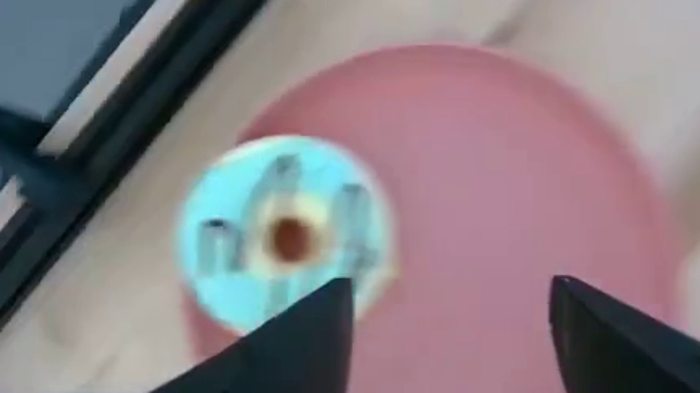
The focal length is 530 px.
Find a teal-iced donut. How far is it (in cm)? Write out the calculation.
Location: (283, 232)
Endpoints: (178, 247), (390, 213)
Size in pixels = √((390 - 178)² + (247 - 213)²) = 215 px
Physical size ≈ 8.1 cm
Depth = focal length · physical size / size in pixels = 530 · 8.1 / 215 = 20.0 cm
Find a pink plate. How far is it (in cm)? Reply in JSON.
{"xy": [535, 207], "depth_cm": 22.7}
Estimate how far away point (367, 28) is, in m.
0.244
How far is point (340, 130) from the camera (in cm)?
22.3
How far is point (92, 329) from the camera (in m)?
0.248
